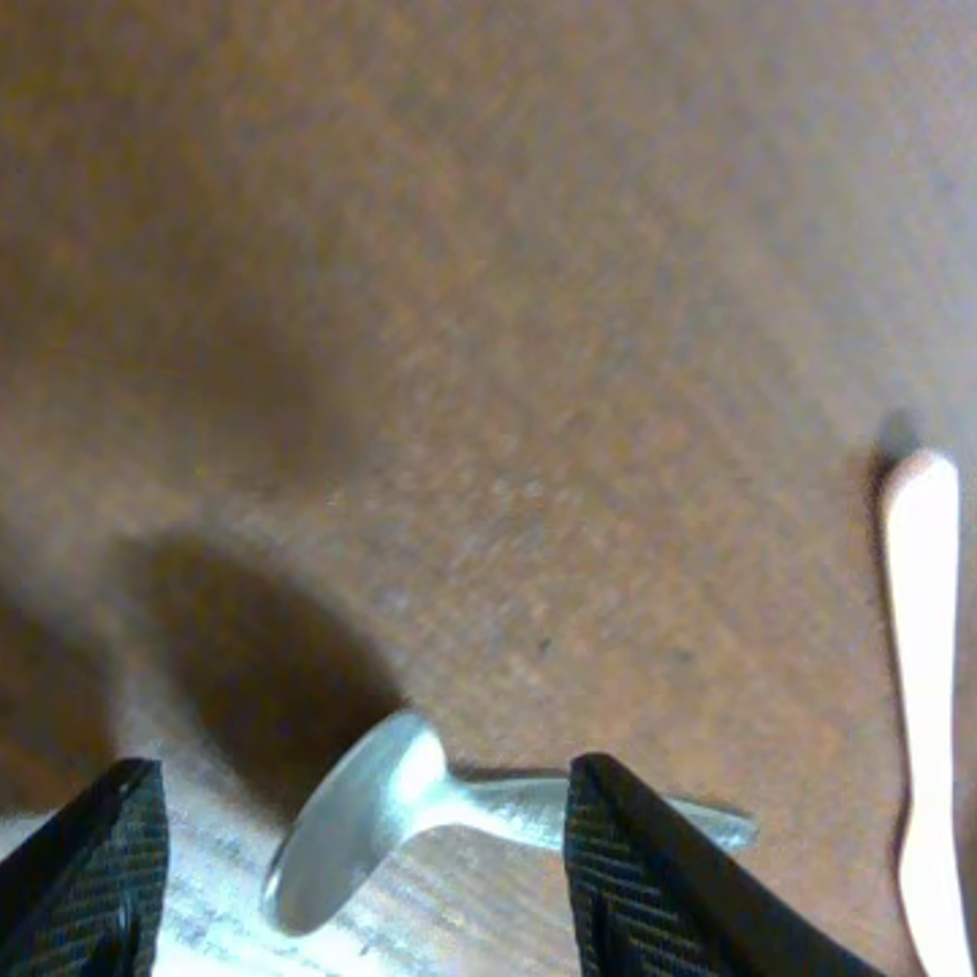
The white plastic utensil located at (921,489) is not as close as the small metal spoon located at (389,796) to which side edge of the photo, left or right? left
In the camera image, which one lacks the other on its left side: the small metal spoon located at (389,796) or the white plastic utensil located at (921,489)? the small metal spoon
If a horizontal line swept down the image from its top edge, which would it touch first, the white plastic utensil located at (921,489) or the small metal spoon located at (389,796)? the white plastic utensil
